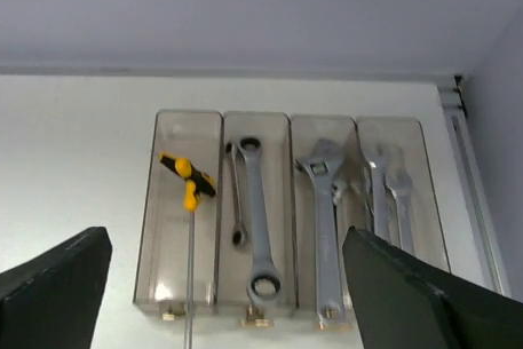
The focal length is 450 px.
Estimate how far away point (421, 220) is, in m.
0.535
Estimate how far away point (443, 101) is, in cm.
64.0
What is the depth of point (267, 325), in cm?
47.5
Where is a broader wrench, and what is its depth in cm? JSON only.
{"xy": [402, 184], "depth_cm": 55.3}
